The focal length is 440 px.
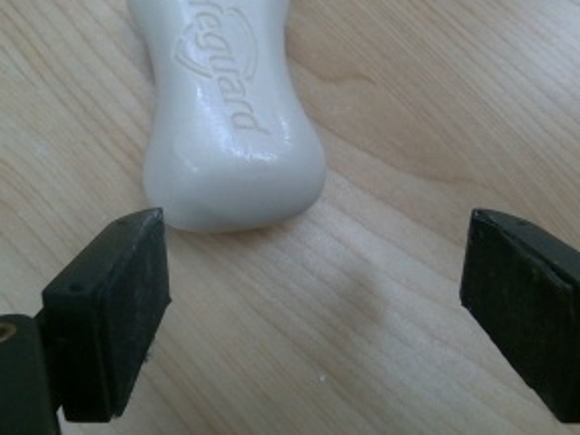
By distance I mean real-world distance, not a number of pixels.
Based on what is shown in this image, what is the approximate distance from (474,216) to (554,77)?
0.343 feet

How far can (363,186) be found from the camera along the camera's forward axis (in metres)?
0.146

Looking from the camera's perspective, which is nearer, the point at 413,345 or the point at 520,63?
the point at 413,345

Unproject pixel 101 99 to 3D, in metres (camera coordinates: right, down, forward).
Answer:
(-0.062, -0.039, 0.142)

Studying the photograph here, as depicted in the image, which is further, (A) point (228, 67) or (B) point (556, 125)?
(B) point (556, 125)

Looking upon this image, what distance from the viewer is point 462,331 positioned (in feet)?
0.456

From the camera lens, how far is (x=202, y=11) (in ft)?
0.390

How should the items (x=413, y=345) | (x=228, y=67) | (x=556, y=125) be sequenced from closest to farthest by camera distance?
(x=228, y=67)
(x=413, y=345)
(x=556, y=125)

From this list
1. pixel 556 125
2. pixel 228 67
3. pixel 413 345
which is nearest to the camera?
pixel 228 67

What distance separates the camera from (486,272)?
0.091 metres

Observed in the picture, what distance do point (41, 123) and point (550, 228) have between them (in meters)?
0.172

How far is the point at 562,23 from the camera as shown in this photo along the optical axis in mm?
169

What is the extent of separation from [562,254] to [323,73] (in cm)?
10.2

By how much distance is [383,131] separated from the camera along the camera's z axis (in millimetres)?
151

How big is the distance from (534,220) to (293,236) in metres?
0.083

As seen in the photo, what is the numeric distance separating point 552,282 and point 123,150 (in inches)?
4.80

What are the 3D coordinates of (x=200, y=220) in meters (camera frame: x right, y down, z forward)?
(-0.024, 0.001, 0.116)

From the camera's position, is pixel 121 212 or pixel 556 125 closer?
pixel 121 212

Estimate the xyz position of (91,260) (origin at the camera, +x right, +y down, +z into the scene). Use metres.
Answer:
(-0.033, 0.007, 0.073)

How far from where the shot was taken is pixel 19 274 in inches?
5.02

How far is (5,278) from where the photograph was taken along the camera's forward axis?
127 mm

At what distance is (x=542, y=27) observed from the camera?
16.8 cm

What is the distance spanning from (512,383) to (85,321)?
0.128 metres
